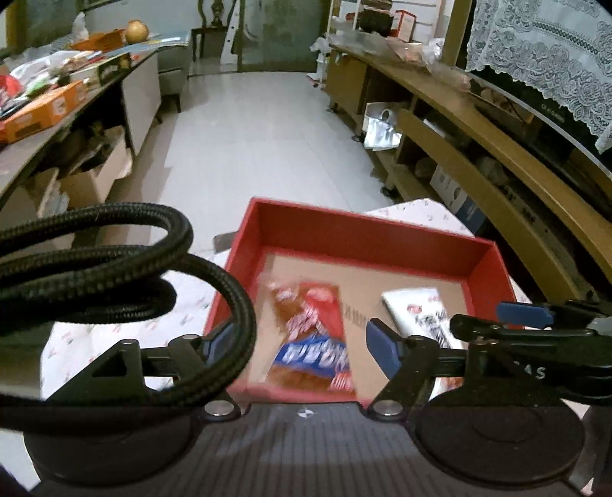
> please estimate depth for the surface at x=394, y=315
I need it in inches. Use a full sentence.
Seen from the camera, the surface at x=394, y=315 lies at a depth of 10.9 in.
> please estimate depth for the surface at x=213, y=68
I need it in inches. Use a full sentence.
Seen from the camera, the surface at x=213, y=68 lies at a depth of 82.6 in.
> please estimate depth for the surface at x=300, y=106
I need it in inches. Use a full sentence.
Seen from the camera, the surface at x=300, y=106 lies at a depth of 57.6 in.
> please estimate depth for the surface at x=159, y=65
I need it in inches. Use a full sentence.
Seen from the camera, the surface at x=159, y=65 lies at a depth of 40.0 in.
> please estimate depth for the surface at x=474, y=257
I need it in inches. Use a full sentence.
Seen from the camera, the surface at x=474, y=257 lies at a depth of 12.0 in.
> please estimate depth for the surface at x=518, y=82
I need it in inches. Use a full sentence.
Seen from the camera, the surface at x=518, y=82 lies at a depth of 18.9 in.
